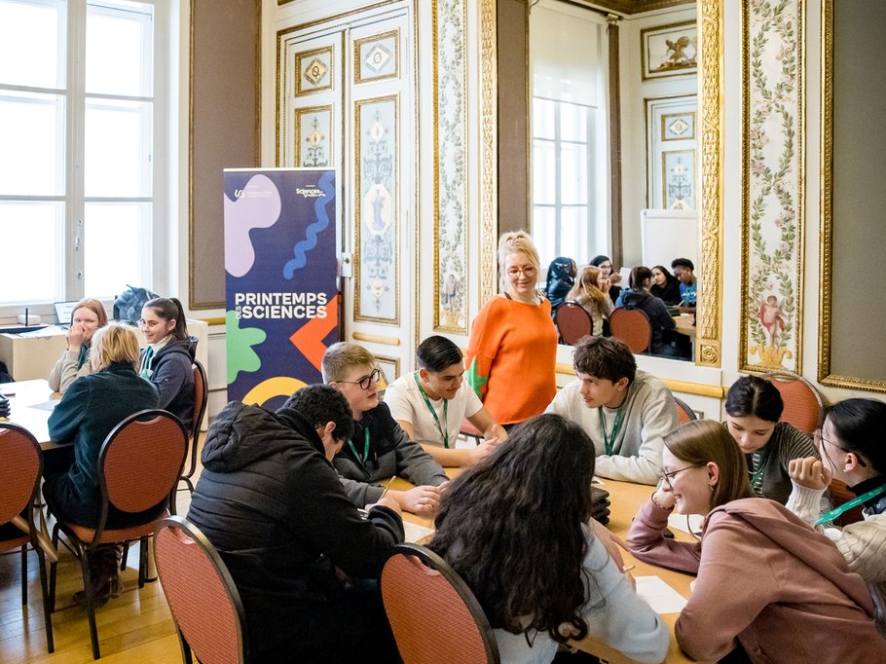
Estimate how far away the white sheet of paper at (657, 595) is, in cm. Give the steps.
Edge pixels: (636, 577), (679, 612)
Real size ~ 13.3 cm
Size in pixels = sqrt((679 - 636)**2 + (612 - 577)**2) = 55 px
Focal length ~ 880 px
Distance from the camera = focal length * real size / size in pixels = 880 * 13.3 / 55 = 212.8 cm
